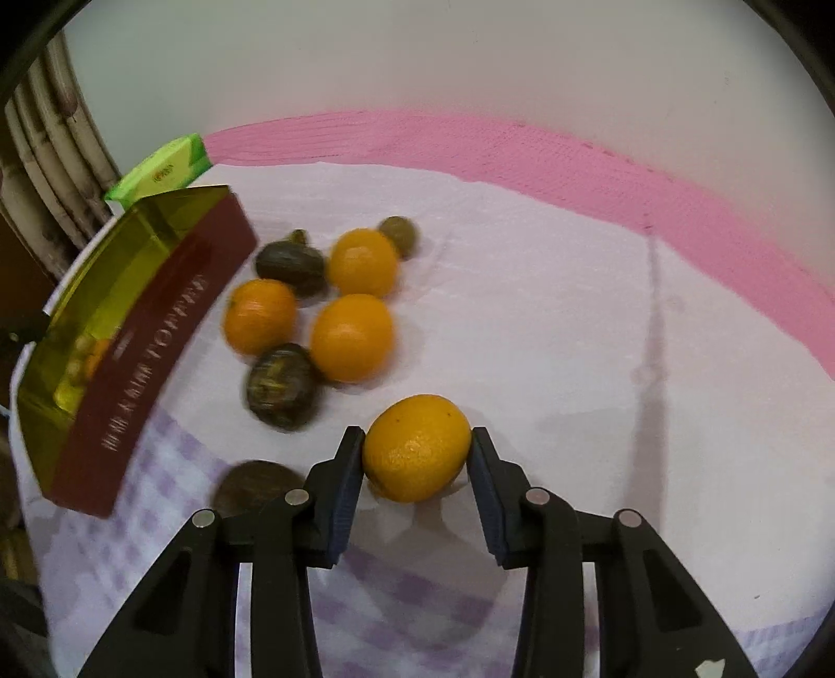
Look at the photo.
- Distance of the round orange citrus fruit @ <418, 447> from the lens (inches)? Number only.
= 4
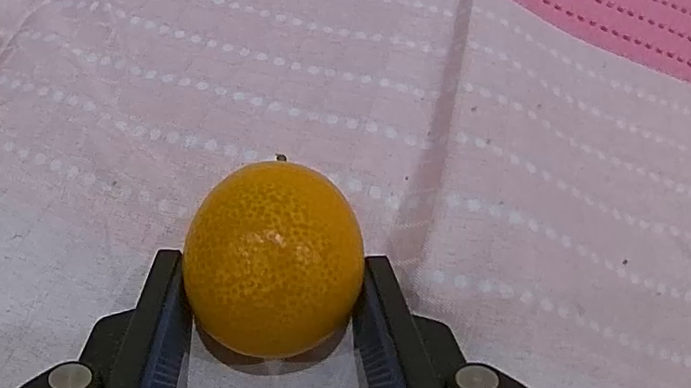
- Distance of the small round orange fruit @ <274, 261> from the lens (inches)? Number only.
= 4
